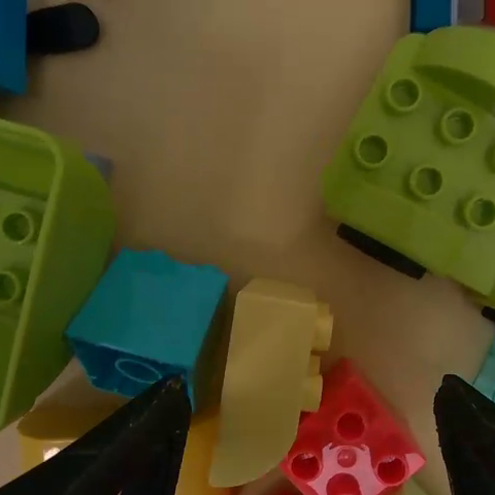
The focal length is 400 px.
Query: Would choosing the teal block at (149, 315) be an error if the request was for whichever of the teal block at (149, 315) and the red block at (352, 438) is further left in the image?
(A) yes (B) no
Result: (B) no
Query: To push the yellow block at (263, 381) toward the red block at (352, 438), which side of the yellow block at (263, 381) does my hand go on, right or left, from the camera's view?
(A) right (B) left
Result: (B) left
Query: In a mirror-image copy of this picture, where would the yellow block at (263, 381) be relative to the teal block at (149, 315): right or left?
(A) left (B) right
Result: (A) left
